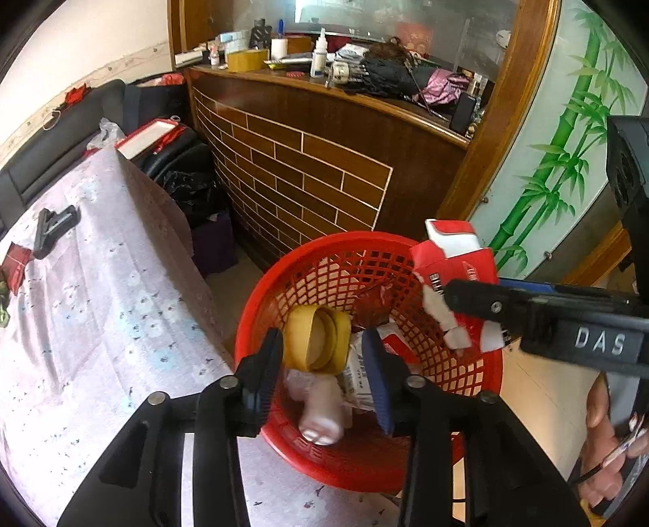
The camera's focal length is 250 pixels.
Prompt: What's the depth of pixel (370, 107) in this frame?
A. 20 cm
B. 54 cm
C. 33 cm
Response: C

Prompt: How far off is pixel (534, 223) from whoever took this picture?
A. 7 cm
B. 16 cm
C. 36 cm
D. 3 cm
Response: C

Prompt: Distance of pixel (433, 235) from camera < 6.6 cm?
A. Yes
B. No
Response: B

